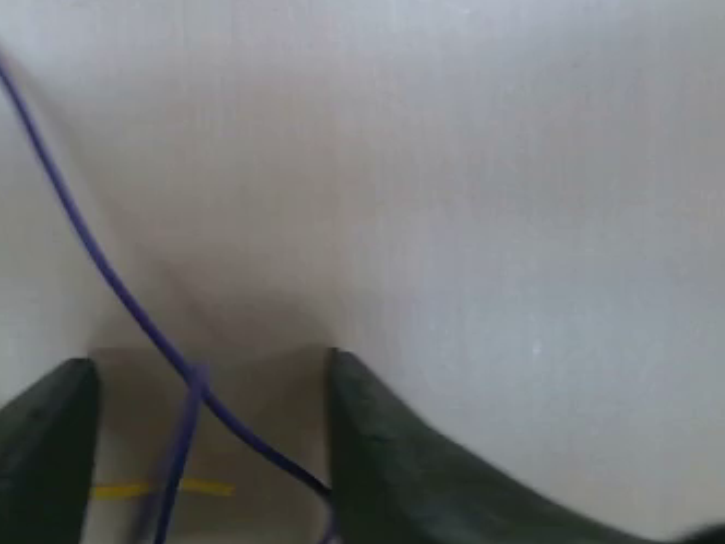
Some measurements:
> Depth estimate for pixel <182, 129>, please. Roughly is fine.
About 14 cm
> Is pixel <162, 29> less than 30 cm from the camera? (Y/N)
Y
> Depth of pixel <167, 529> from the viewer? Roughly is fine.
About 16 cm
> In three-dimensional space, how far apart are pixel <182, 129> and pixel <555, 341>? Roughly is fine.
About 8 cm
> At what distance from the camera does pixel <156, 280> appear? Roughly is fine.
About 15 cm
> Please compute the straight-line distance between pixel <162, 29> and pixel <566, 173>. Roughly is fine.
About 7 cm
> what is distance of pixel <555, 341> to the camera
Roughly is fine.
About 16 cm
